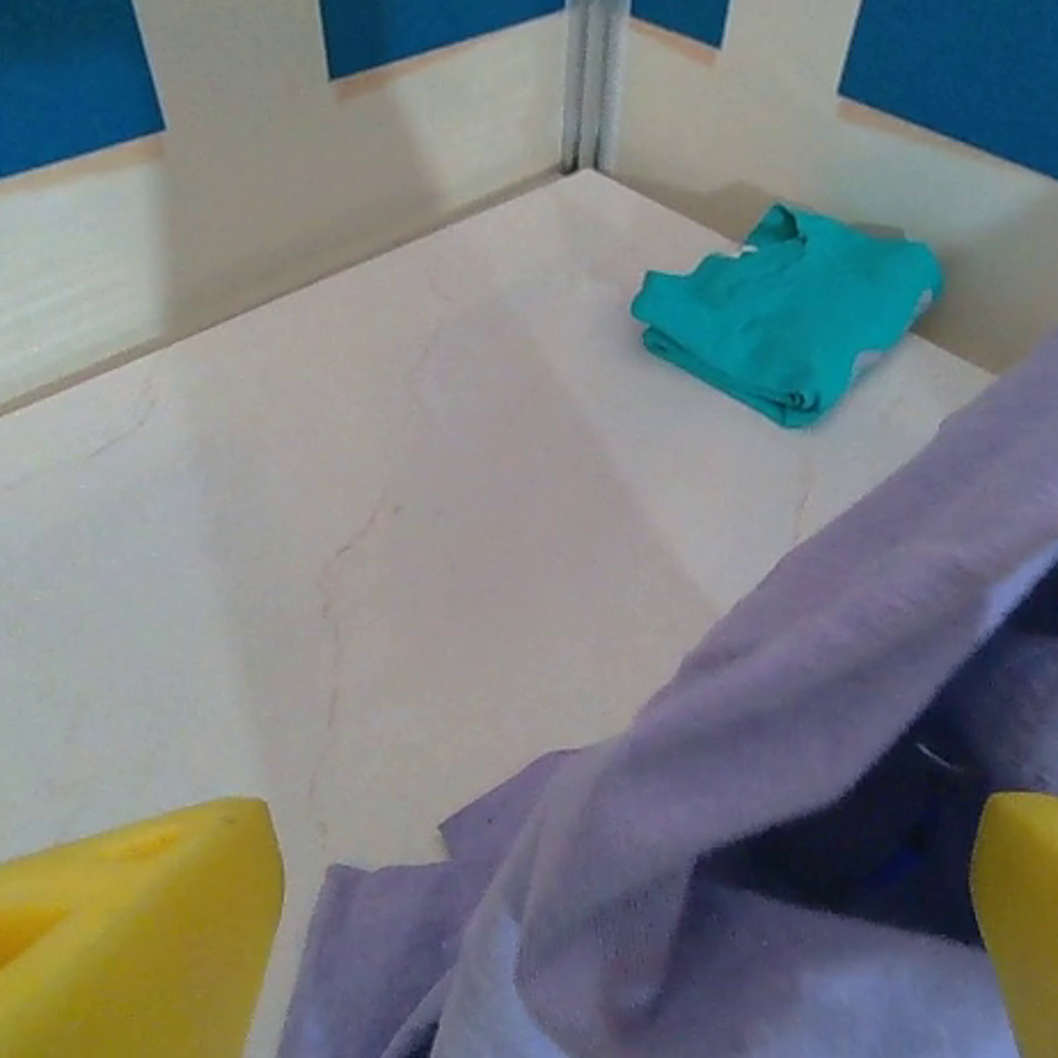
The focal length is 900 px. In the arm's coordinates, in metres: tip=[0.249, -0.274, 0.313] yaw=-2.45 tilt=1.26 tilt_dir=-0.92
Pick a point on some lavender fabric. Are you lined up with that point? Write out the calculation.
Lavender fabric: pixel (582, 880)
Going straight down, the gripper lands at: (627, 842)
Offset right in the image ≈ -0.005 m
Offset up in the image ≈ -0.004 m
Image right, in the arm's axes = (cos(yaw), sin(yaw)) = (cos(-2.45), sin(-2.45)) = (-0.770, -0.638)
Image up, in the arm's axes = (-sin(yaw), cos(yaw)) = (0.638, -0.770)
Move = offset right × image right + offset up × image up = -0.005 × (-0.770, -0.638) + (-0.004) × (0.638, -0.770) = (0.001, 0.006) m
New position = tip + move = (0.249, -0.274) + (0.001, 0.006) = (0.250, -0.268) m
Distance to move = √(0.001² + 0.006²) = 0.006 m
Lined up (within 0.02 m)? 0.006 < 0.02, so yes
